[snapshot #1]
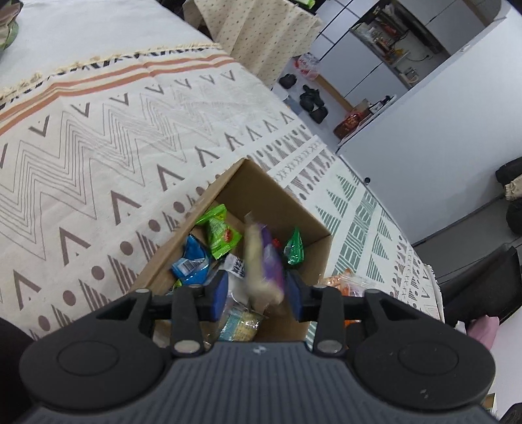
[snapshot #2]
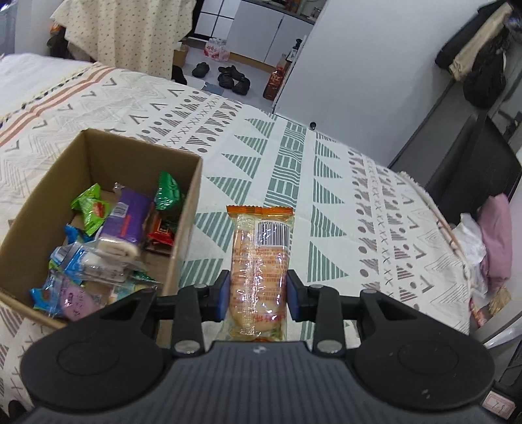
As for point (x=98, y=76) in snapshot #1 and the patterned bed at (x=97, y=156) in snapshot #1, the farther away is point (x=98, y=76) in snapshot #1.
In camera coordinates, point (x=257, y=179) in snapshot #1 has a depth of 29.0 cm.
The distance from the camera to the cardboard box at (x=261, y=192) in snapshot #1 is 30.1 cm.
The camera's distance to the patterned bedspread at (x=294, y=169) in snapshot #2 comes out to 47.3 cm.
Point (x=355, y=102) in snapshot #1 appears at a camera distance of 231.8 cm.
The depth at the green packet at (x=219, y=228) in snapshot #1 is 28.5 cm.
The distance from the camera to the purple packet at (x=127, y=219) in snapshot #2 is 20.5 cm.
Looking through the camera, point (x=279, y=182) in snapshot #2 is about 43.4 cm away.
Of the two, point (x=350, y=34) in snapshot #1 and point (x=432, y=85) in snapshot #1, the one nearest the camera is point (x=432, y=85) in snapshot #1.
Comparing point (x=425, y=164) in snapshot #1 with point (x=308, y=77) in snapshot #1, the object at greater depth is point (x=308, y=77) in snapshot #1.
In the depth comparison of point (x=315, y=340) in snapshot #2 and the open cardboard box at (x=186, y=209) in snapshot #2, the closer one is point (x=315, y=340) in snapshot #2.
